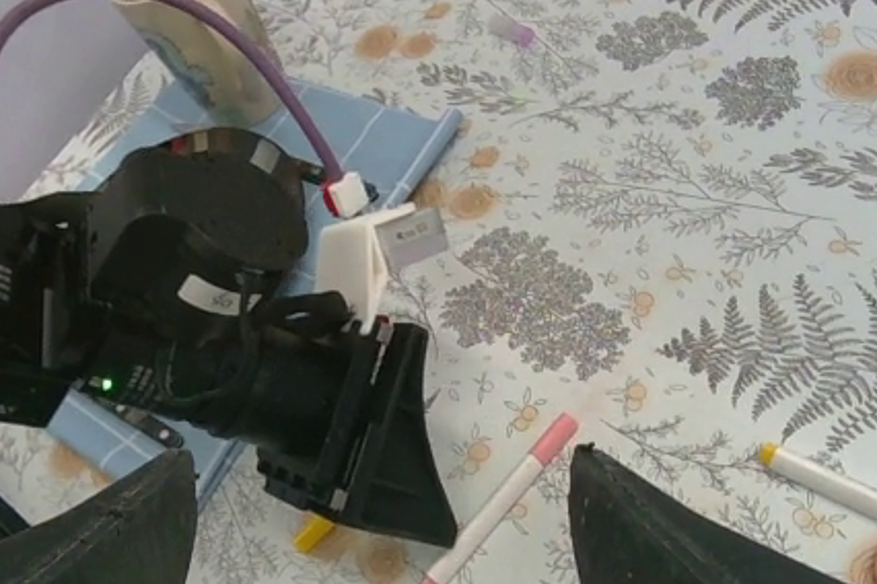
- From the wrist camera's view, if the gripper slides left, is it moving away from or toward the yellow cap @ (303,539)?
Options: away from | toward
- toward
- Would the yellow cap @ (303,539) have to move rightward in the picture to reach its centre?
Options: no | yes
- yes
